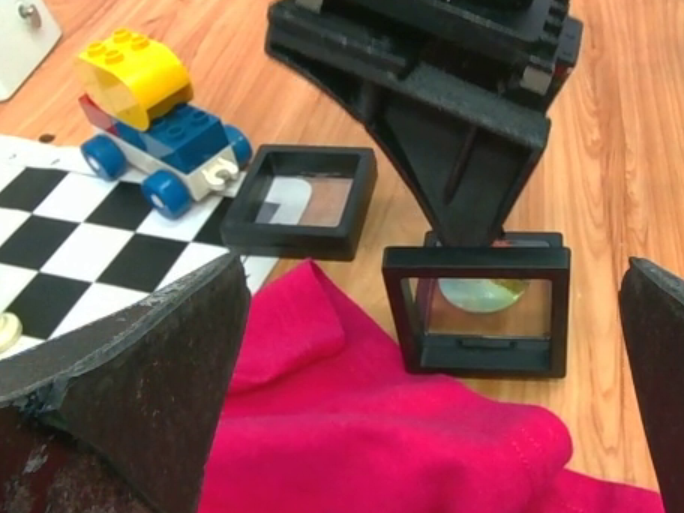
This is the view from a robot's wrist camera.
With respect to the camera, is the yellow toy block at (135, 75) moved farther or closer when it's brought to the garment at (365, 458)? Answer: closer
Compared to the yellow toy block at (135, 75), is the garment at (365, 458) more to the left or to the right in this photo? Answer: right
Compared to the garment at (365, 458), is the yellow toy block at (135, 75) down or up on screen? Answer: up
